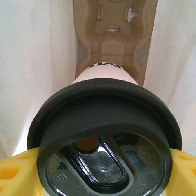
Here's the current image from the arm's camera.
The segment joining point column 138, row 174 and the takeout coffee at pixel column 104, row 110 has a length of 1.5 in.
Judging by eye, the takeout coffee at pixel column 104, row 110 is 2.8 in from the camera.
Relative to the camera, point column 145, row 127 sits at a depth of 2.6 in.
Seen from the camera, point column 138, row 174 lies at a depth of 3.2 in.
The z-distance from the camera to point column 52, row 161 is 3.0 in.
The camera is separated from point column 122, row 147 by 3.0 in.
